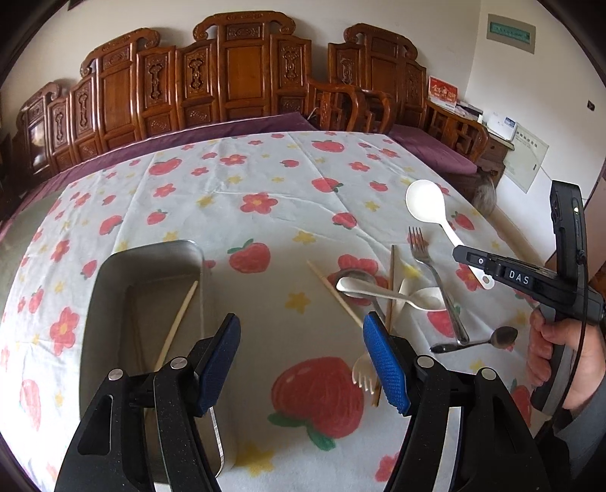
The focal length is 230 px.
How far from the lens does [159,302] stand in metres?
0.21

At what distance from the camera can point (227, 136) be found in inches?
32.37

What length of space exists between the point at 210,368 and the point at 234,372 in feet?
0.40

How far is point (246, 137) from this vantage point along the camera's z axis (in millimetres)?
529

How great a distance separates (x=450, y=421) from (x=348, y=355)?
13.2 centimetres

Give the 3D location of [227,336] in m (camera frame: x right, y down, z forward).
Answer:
(-0.034, 0.036, 0.098)

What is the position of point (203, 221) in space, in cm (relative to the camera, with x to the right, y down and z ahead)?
(-14.0, -5.1, 30.6)

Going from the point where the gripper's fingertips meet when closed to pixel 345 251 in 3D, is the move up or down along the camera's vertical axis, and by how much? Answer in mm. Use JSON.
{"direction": "up", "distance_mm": 42}

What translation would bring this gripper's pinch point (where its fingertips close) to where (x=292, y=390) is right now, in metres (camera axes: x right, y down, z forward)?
(-0.008, 0.078, 0.044)

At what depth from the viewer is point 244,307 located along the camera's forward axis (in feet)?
0.74

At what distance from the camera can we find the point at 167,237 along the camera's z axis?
0.918 ft

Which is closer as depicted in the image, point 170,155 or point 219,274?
point 219,274

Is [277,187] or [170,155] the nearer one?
[277,187]

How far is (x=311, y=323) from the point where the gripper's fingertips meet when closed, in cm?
9.3

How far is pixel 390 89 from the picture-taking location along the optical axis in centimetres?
107.5

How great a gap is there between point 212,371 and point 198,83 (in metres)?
1.28

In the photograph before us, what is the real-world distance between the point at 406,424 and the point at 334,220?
269 mm

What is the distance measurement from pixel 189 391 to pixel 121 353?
0.19 meters

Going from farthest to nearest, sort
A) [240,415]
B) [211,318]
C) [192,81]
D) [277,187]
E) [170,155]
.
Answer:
1. [192,81]
2. [170,155]
3. [277,187]
4. [211,318]
5. [240,415]

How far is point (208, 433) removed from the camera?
14.0cm

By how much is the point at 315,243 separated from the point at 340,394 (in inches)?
7.09

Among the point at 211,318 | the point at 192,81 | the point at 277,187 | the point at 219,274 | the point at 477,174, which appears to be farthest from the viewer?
the point at 477,174

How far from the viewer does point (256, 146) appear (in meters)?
0.49

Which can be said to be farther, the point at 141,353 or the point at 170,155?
the point at 170,155

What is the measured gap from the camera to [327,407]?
165 mm

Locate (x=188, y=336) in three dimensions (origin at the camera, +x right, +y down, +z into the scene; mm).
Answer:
(-110, 76, 196)

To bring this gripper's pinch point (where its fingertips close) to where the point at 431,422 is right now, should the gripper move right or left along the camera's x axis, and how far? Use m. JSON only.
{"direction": "right", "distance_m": 0.037}
